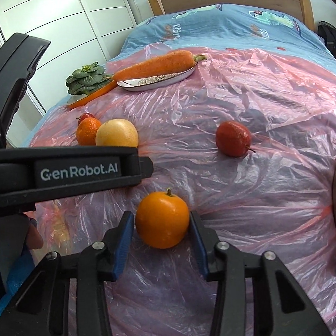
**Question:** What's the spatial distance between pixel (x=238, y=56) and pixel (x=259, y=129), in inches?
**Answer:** The Euclidean distance from pixel (x=238, y=56) to pixel (x=259, y=129) measures 11.6 inches.

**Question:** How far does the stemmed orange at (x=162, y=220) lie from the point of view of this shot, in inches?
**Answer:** The camera sees the stemmed orange at (x=162, y=220) at a depth of 3.8 inches.

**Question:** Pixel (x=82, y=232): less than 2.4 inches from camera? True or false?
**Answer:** False

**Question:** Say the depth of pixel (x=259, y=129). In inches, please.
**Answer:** The camera is separated from pixel (x=259, y=129) by 5.5 inches.

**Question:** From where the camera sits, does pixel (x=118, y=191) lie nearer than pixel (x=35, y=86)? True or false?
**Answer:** True

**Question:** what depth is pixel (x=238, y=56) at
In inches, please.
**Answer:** By my estimate, pixel (x=238, y=56) is 11.7 inches from the camera.

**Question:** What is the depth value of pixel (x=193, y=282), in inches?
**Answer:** In this image, the depth of pixel (x=193, y=282) is roughly 3.4 inches.

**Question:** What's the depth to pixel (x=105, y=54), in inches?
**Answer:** Seen from the camera, pixel (x=105, y=54) lies at a depth of 40.7 inches.

